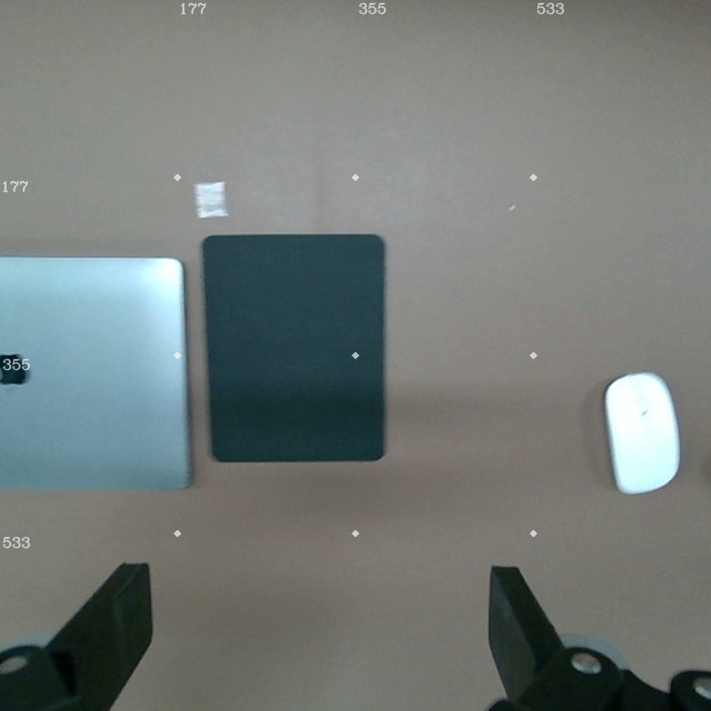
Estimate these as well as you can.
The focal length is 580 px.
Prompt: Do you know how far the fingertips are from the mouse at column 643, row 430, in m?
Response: 0.446

